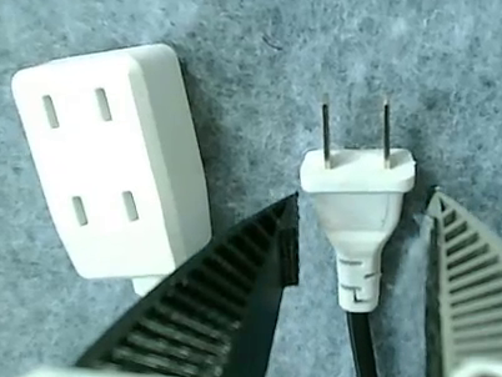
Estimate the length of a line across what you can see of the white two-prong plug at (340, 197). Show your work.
Real span ~ 2.2 cm
Opposite edges: (302, 186), (399, 215)
Apparent span = sqrt((399 - 302)**2 + (215 - 186)**2) = 101 px
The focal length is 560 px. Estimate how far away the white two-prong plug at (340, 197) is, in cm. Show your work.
Depth = focal length * real span / apparent span = 560 * 2.2 / 101 = 12.2 cm
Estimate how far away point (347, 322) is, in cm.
13.9
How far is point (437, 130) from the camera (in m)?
0.125
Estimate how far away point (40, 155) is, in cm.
11.7
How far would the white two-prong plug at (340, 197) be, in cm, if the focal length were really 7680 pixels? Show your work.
Depth = focal length * real span / apparent span = 7680 * 2.2 / 101 = 167.3 cm
